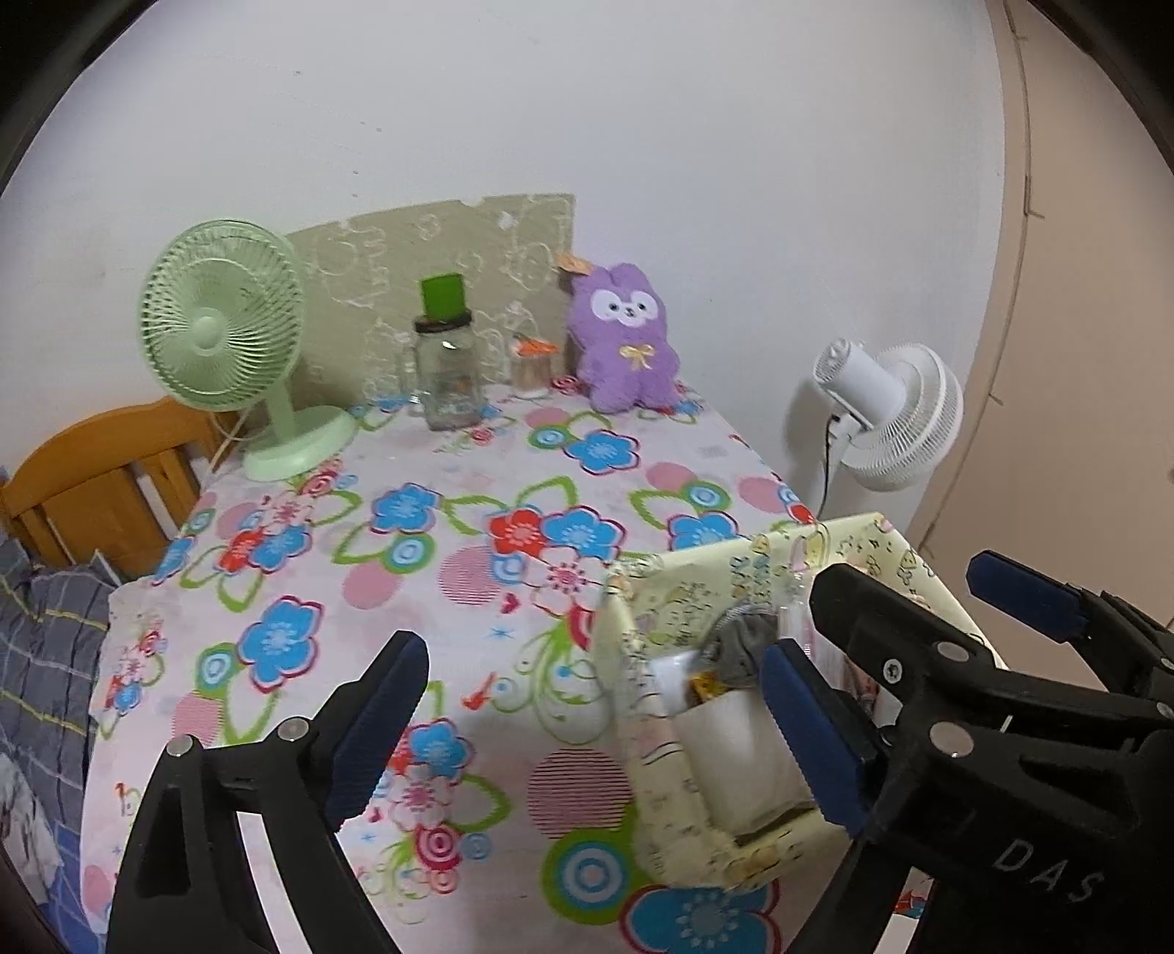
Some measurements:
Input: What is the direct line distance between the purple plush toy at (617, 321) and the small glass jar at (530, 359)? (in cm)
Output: 12.2 cm
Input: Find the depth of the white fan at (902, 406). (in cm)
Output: 61.5 cm
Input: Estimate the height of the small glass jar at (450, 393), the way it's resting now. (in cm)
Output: 12.5 cm
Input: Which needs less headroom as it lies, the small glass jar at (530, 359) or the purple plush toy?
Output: The small glass jar
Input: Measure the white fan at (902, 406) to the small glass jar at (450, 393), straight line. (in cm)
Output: 69.8 cm
